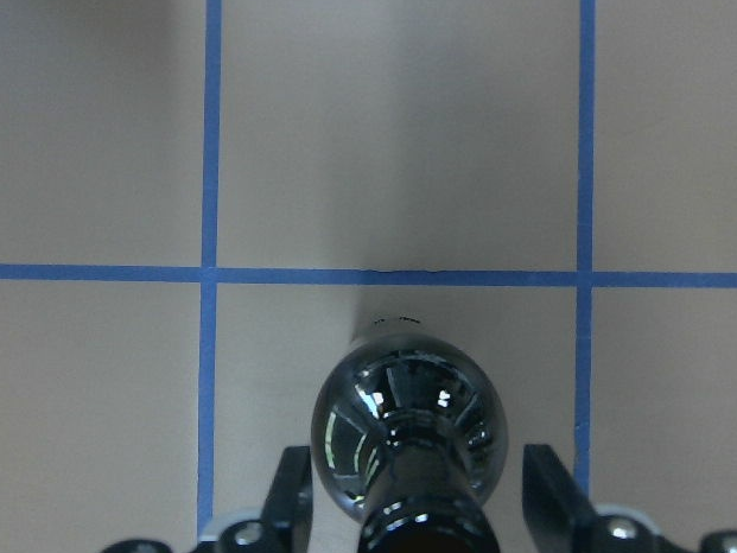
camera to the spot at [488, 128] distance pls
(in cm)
Around 35.0 centimeters.
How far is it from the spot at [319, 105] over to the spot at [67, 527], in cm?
Around 31.7 centimeters.
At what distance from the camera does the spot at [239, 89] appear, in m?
Around 0.352 meters.
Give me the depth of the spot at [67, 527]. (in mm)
Around 356 millimeters.
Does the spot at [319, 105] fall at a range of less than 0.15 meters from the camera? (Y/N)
N.
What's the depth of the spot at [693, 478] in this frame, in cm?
Around 34.8 centimeters.
